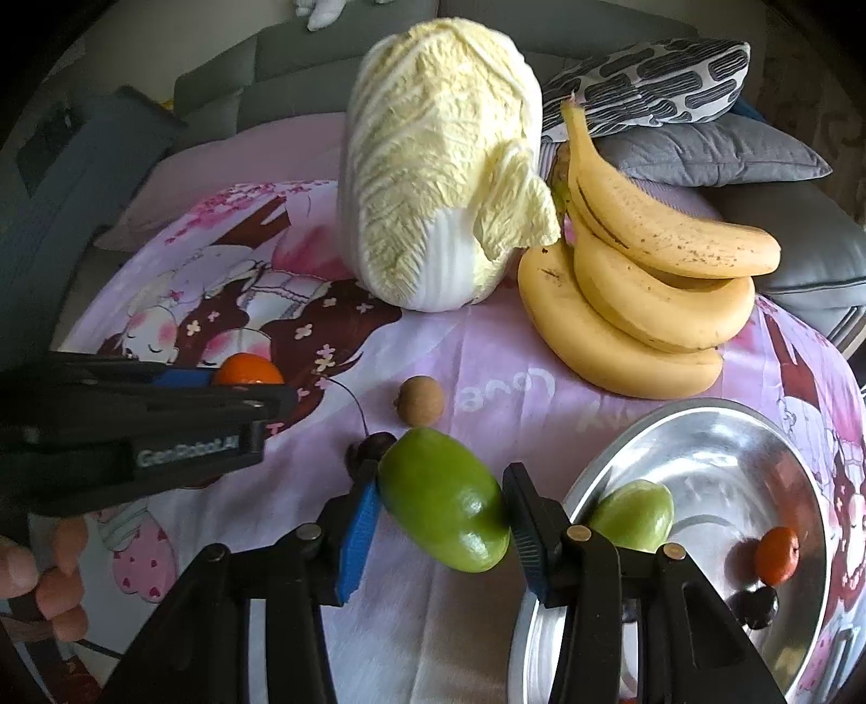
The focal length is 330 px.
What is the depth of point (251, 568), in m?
0.07
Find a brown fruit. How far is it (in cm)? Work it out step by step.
Pixel: (420, 401)
Opposite edges: (395, 401), (445, 401)
Span in the image = 445 - 395 = 50 px
Real span ≈ 2.6 cm
Depth = focal length * real span / span in the image = 330 * 2.6 / 50 = 17.2 cm
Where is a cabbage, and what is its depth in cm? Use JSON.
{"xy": [433, 163], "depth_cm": 11.9}
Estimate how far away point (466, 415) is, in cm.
17.9
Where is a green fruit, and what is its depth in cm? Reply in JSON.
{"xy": [444, 515], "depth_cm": 9.6}
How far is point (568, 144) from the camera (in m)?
0.15
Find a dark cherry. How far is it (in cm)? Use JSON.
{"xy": [374, 447], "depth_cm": 15.1}
